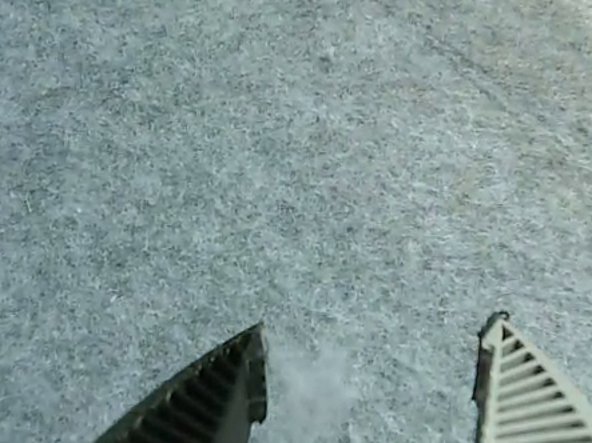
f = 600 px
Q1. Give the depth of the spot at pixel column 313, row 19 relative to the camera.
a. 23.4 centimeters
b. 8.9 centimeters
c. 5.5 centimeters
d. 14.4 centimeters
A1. a.

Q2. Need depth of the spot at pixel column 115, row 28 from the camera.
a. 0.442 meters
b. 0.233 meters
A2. b.

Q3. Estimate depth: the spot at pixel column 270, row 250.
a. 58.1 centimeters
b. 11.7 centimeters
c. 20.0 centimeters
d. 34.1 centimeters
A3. c.

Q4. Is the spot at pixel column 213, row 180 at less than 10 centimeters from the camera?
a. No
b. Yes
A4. a.

